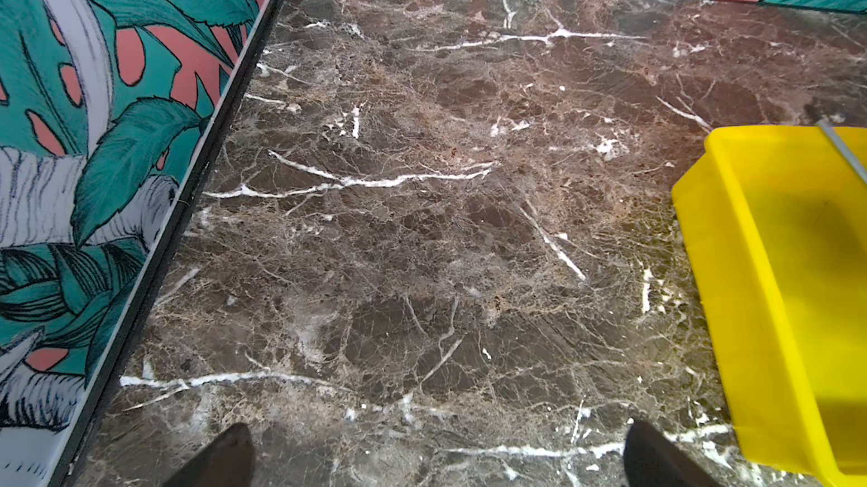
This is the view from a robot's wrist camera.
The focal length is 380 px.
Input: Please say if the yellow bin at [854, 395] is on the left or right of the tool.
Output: right
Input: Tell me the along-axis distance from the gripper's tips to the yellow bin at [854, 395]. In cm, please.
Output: about 14.4 centimetres
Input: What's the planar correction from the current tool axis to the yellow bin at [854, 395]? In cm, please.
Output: right 32.4 centimetres and down 15.2 centimetres
